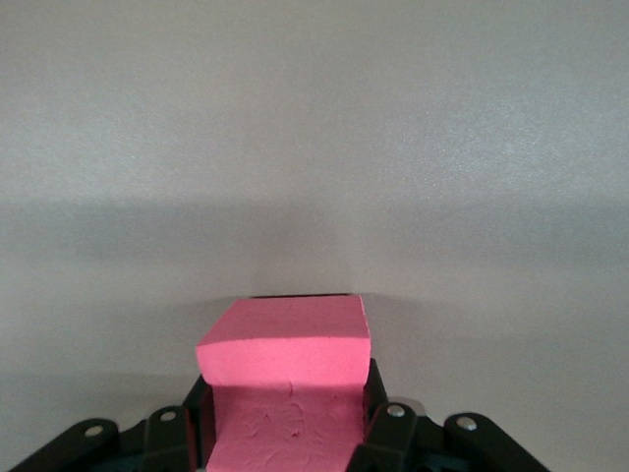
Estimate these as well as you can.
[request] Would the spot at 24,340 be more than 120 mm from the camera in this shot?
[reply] yes
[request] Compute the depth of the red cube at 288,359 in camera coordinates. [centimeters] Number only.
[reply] 13
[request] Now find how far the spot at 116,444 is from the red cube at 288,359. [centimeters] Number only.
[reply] 6
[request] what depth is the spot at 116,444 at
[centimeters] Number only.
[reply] 11
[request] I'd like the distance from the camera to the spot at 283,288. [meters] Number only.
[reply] 0.20
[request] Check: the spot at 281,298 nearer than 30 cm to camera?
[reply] yes
